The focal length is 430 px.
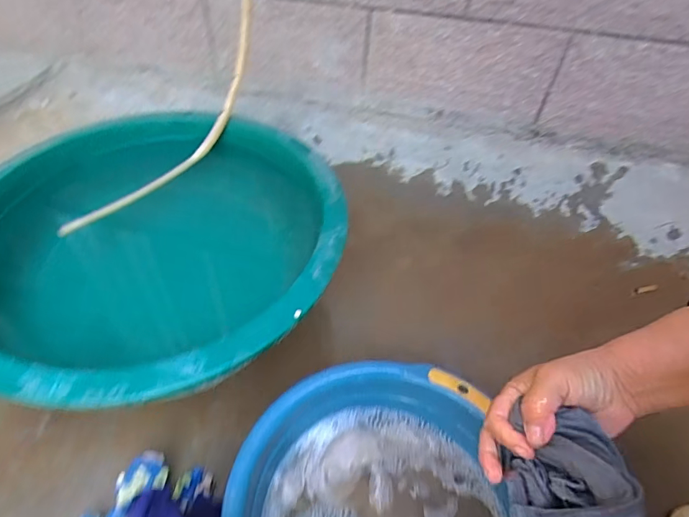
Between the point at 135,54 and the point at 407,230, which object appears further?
the point at 135,54

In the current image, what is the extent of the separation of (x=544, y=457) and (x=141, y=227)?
695 mm

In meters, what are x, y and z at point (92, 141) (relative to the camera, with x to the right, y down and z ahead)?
(-0.435, -0.201, 0.709)

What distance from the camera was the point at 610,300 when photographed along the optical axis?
2.813 ft

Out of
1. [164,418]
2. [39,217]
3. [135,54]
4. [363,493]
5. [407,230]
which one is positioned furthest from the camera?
[135,54]

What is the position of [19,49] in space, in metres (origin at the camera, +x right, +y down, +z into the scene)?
(-1.045, -0.673, 1.300)

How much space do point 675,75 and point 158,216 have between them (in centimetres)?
102.8

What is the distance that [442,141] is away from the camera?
3.570 ft

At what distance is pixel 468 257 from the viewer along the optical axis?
0.902 meters

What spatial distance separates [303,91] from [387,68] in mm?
236

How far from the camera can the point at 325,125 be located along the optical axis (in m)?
1.119

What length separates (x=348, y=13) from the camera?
1.010 meters

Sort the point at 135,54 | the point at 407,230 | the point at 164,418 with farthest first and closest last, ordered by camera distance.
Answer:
the point at 135,54 > the point at 407,230 > the point at 164,418

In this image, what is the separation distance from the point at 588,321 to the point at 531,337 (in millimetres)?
103

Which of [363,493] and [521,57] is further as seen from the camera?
[521,57]

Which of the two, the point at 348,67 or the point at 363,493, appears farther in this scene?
the point at 348,67

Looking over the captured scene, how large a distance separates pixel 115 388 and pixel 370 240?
1.842ft

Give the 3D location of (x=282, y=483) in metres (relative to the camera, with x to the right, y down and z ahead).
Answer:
(-0.073, 0.264, 0.504)

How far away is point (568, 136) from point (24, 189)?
3.615 feet

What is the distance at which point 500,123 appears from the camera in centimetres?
106.0

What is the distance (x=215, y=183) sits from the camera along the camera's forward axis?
30.30 inches

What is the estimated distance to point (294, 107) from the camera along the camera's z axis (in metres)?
1.183

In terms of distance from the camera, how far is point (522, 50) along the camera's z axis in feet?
3.079
